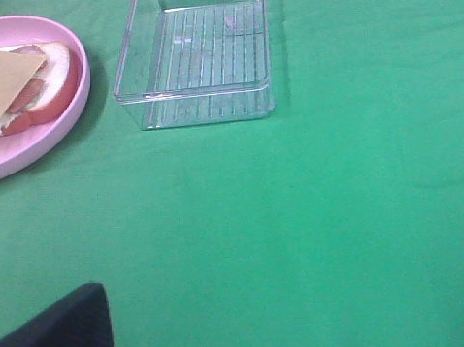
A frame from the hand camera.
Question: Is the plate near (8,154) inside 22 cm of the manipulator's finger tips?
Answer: nope

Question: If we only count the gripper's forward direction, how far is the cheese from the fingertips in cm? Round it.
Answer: 36 cm

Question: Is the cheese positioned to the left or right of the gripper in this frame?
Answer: left

